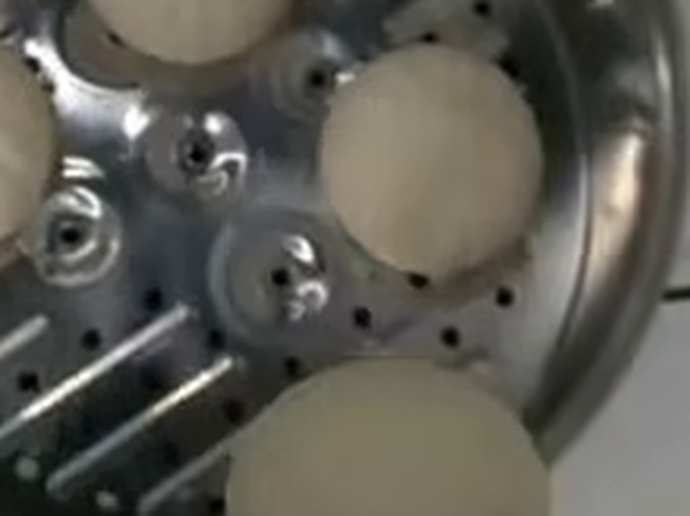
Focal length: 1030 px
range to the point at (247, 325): 35.2cm.
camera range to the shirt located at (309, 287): No shirt in this image.
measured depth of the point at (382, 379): 23.5cm.
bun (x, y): (385, 508)
